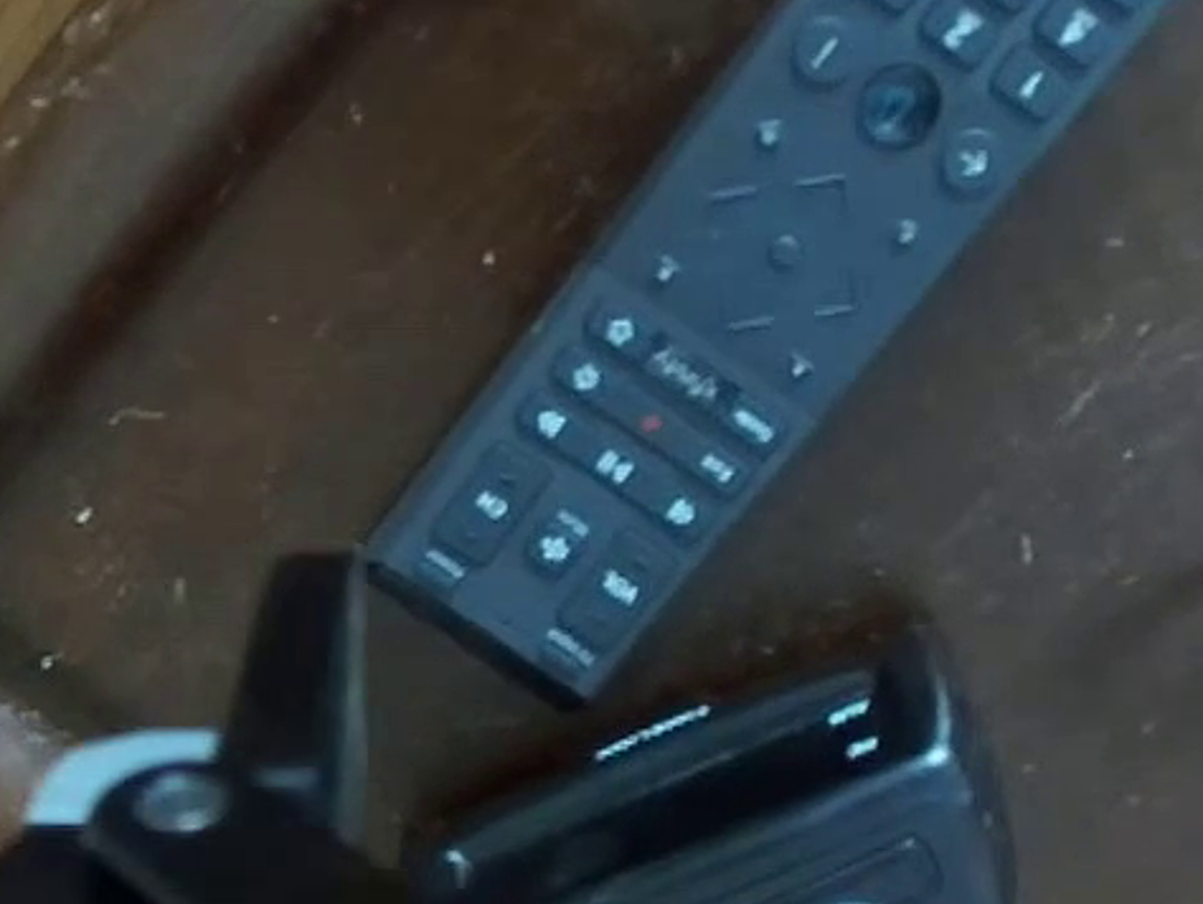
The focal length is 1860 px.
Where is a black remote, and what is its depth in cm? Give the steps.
Position in the image: (821, 173)
Edge pixels: (718, 83), (948, 270)
Span in the image = sqrt((948 - 718)^2 + (270 - 83)^2) = 296 px
Actual span ≈ 4.5 cm
Depth = focal length * actual span / span in the image = 1860 * 4.5 / 296 = 28.3 cm
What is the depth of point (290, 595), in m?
0.146
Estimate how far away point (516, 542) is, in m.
0.298
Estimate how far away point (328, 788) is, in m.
0.126
